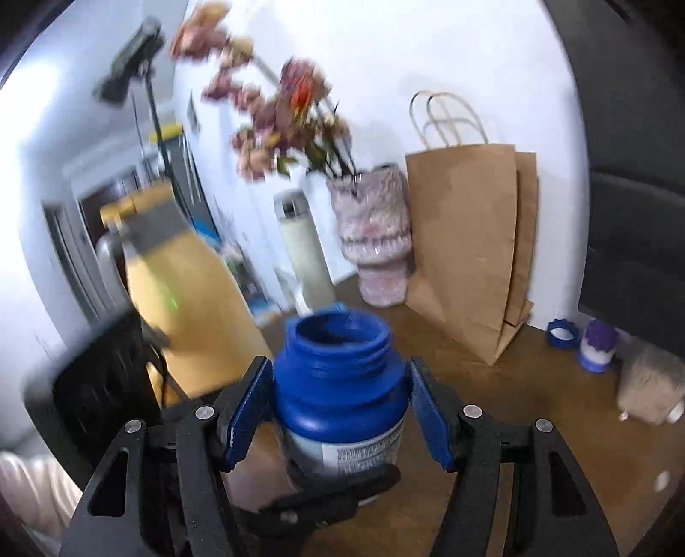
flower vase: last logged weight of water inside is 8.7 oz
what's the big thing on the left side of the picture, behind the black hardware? It's a yellow jug with a grey band near the top.
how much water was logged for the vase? 8.7 oz
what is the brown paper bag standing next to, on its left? It's next to the textured vase with flowers in it.
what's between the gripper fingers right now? a blue open-topped bottle
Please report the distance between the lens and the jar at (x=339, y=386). 0.090 m
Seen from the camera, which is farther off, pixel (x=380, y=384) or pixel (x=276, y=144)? Pixel (x=276, y=144)
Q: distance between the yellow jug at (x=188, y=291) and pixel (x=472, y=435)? 0.252 m
